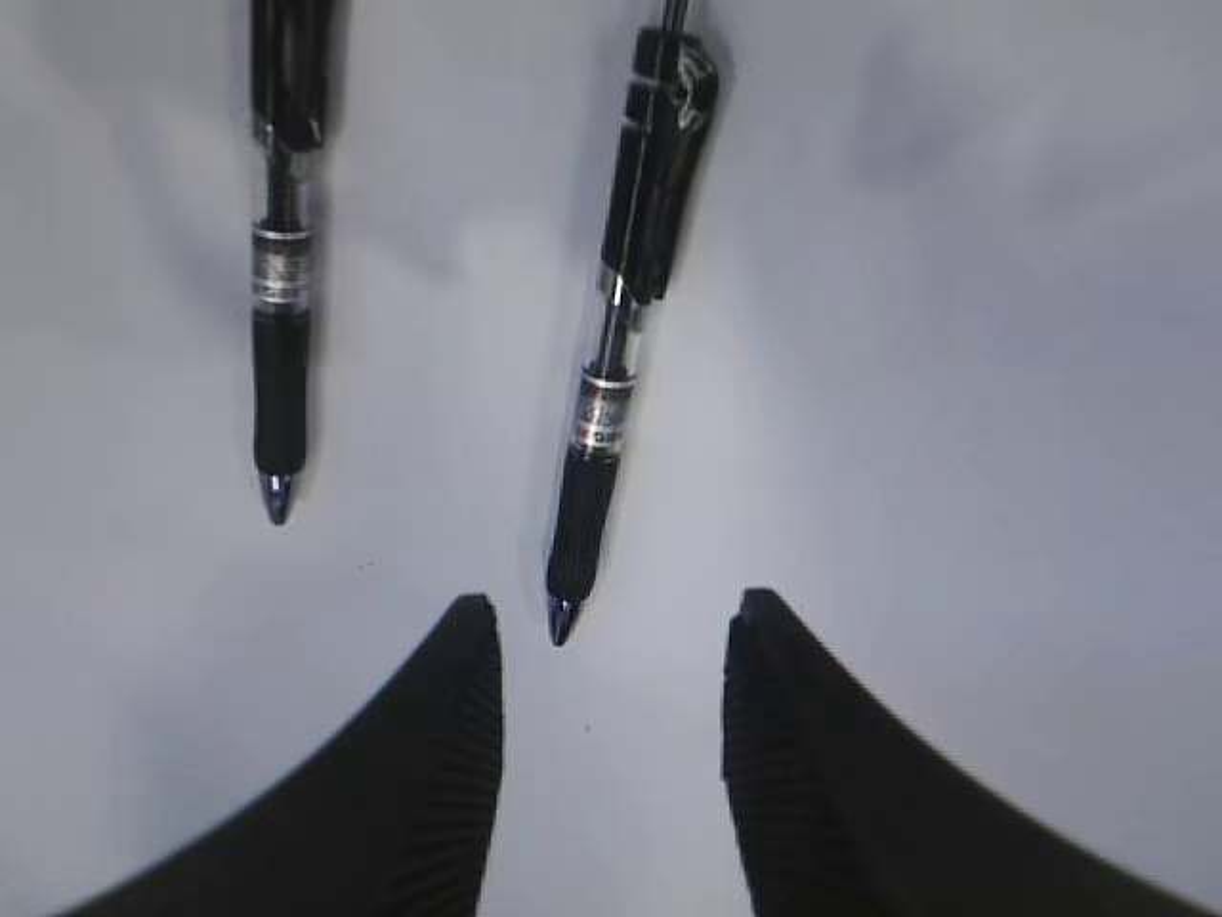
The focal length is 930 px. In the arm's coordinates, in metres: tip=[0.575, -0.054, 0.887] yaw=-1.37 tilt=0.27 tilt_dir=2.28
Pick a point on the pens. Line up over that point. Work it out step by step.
Pens: at (611, 365)
Going straight down, the gripper lands at: (697, 332)
Offset right in the image ≈ -0.015 m
Offset up in the image ≈ -0.004 m
Image right, in the arm's axes = (cos(yaw), sin(yaw)) = (cos(-1.37), sin(-1.37)) = (0.199, -0.980)
Image up, in the arm's axes = (-sin(yaw), cos(yaw)) = (0.980, 0.199)
Move = offset right × image right + offset up × image up = -0.015 × (0.199, -0.980) + (-0.004) × (0.980, 0.199) = (-0.007, 0.014) m
New position = tip + move = (0.575, -0.054) + (-0.007, 0.014) = (0.568, -0.040) m
Length of the move = √((-0.007)² + 0.014²) = 0.016 m
Lined up before moving (within 0.02 m)? 0.016 < 0.02, so yes
